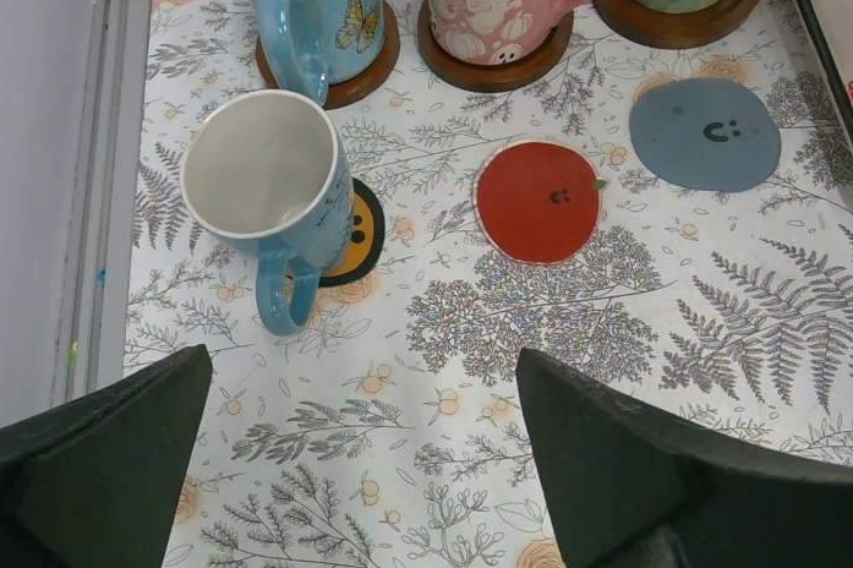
Before I do anything, I need to know how wide the red coaster near x=536, y=196 is.
=> 7.8cm
